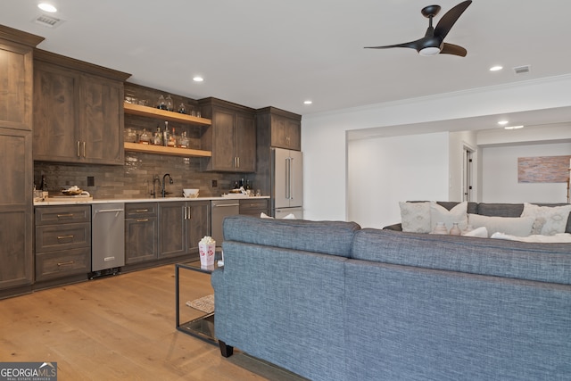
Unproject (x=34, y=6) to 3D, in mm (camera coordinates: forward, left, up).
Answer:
(2668, 2028, 1484)

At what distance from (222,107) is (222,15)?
9.36 feet

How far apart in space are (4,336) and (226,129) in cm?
406

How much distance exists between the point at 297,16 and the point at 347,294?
238cm

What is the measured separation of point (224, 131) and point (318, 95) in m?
1.70

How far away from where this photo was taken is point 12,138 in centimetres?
313

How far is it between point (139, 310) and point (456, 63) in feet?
14.0

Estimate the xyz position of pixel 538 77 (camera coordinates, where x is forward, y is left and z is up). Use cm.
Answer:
(438, -335, 150)

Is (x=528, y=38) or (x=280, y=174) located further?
(x=280, y=174)

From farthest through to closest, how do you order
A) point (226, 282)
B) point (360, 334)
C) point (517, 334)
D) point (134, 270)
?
1. point (134, 270)
2. point (226, 282)
3. point (360, 334)
4. point (517, 334)

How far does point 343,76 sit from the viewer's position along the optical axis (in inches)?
170

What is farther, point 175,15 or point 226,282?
point 175,15

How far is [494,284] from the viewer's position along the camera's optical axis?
1.16 metres

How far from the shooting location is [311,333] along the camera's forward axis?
1.58 m

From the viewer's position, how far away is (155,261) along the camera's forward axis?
14.7 feet

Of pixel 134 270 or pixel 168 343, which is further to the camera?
pixel 134 270

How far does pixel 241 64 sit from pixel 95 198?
2528 millimetres

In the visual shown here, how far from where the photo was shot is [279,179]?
6.14 metres

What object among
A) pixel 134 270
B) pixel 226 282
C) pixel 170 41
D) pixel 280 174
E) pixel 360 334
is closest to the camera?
pixel 360 334

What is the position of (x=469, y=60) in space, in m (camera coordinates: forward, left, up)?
(3.81, -2.13, 1.50)

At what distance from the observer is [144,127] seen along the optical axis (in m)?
4.84

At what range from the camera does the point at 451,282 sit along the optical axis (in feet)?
4.04

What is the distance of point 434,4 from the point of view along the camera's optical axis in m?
2.66
